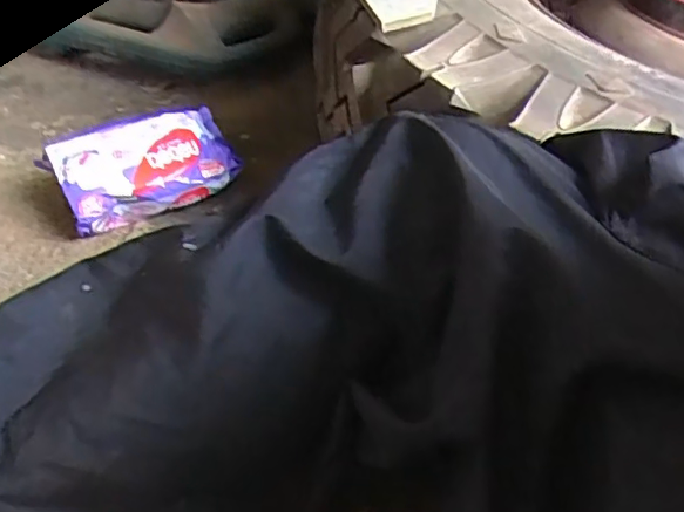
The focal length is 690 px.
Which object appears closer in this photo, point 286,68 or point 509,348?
point 509,348

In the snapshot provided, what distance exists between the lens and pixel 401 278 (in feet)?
1.133

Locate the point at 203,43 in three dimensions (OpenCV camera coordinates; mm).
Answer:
(-150, -230, 751)

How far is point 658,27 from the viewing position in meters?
0.584

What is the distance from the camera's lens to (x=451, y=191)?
1.135ft

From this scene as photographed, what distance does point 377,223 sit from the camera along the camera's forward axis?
349 mm

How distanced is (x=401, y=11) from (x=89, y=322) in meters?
0.302

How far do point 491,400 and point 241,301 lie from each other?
5.27 inches

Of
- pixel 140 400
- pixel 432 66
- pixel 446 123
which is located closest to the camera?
pixel 140 400

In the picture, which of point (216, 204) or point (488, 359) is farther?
point (216, 204)

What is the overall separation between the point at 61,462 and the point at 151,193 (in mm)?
318

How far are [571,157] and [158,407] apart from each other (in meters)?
0.256

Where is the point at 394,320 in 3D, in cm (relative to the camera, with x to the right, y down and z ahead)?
(2.7, 3.3, 35.0)

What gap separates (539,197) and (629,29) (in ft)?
1.113

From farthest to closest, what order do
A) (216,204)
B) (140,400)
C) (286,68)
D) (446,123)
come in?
(286,68) > (216,204) > (446,123) > (140,400)

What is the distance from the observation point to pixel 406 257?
0.343 meters

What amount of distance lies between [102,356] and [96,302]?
35mm

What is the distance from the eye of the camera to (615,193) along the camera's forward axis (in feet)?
1.134

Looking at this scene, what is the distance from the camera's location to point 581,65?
0.460m

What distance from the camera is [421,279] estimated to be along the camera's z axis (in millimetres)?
342

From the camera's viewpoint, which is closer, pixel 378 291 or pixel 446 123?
pixel 378 291

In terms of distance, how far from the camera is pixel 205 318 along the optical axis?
352mm

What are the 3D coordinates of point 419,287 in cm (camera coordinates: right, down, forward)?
(3.9, 1.6, 34.3)
